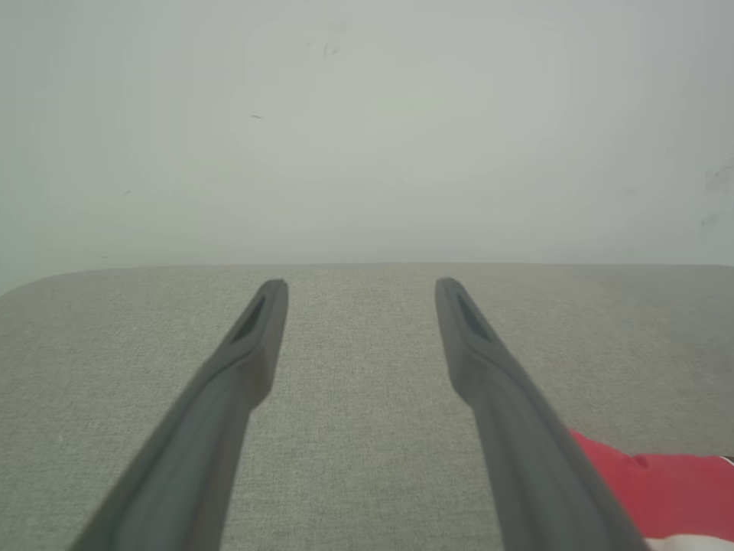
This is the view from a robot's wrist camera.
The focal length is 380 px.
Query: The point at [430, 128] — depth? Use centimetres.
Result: 57.4 cm
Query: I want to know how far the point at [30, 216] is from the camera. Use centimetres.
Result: 58.9 cm
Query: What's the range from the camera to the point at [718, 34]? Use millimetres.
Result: 544 mm
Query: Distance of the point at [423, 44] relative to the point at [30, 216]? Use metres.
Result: 0.672 m
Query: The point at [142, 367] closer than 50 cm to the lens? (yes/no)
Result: Yes
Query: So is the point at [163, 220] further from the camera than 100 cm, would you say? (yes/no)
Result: No
